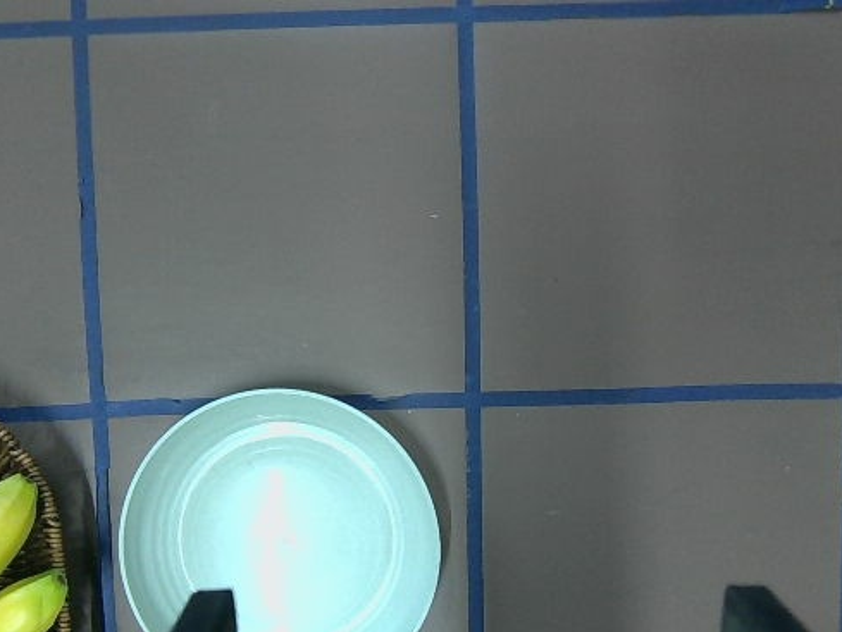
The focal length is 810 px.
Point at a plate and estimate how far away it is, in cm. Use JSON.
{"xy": [278, 498], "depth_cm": 51.2}
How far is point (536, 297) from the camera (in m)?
0.506
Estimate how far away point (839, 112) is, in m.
0.494
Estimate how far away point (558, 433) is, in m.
0.512
